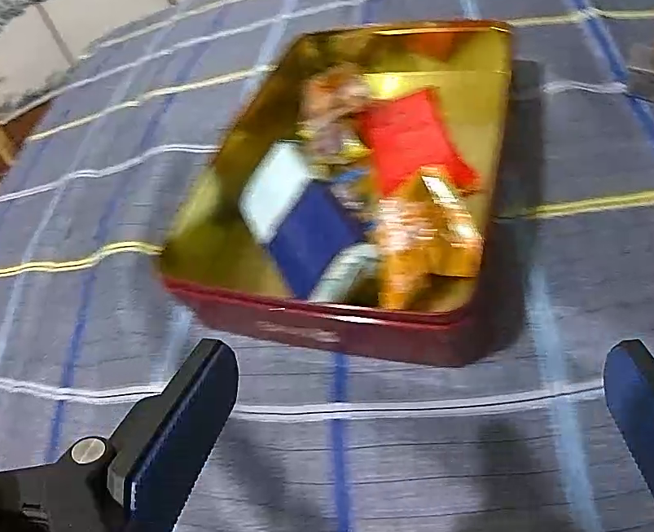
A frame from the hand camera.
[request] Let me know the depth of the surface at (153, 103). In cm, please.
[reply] 49.4 centimeters
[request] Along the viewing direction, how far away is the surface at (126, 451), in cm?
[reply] 7.8 centimeters
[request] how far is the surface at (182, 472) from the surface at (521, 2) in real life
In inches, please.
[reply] 18.7 inches
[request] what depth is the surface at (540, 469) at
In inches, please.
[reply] 7.4 inches
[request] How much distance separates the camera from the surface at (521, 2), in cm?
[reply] 40.2 centimeters
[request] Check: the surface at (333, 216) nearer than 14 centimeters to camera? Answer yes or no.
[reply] No
